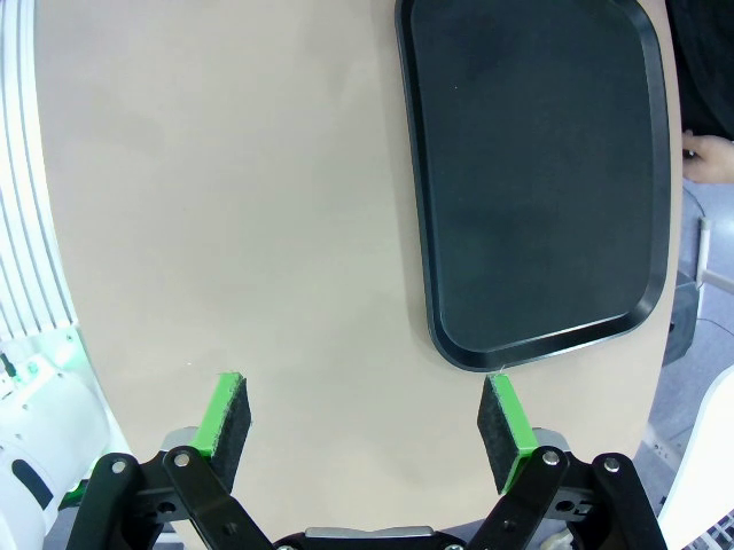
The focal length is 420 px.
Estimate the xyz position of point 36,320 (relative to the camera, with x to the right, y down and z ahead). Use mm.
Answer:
(-429, 46, 412)

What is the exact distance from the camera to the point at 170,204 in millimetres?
283

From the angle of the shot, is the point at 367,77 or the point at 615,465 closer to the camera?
the point at 615,465

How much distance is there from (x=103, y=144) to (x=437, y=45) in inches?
10.41

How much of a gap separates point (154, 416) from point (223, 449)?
29.2 cm

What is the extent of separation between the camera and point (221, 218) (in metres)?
0.292

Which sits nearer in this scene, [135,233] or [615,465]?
[615,465]

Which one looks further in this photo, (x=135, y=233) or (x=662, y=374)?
(x=662, y=374)

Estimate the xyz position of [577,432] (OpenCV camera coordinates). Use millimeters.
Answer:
(242, 171, 417)

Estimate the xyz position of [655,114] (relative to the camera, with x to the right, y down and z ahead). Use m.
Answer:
(0.278, -0.166, 0.310)

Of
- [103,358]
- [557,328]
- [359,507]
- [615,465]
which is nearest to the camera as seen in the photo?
[615,465]

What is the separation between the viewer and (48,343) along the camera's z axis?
0.415 meters

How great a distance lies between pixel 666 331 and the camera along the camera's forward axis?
1.302ft

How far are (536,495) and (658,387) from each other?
83.56 inches

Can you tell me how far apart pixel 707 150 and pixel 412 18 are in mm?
387

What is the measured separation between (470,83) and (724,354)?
240.8cm

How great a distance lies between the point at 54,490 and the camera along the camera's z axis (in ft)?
1.030

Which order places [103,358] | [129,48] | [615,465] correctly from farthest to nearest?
[103,358] > [129,48] > [615,465]

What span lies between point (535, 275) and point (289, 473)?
0.967ft

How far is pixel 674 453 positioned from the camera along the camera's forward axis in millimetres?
666

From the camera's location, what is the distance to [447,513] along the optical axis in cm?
42.3

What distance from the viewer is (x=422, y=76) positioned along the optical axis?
278 millimetres

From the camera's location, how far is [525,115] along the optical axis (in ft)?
0.976
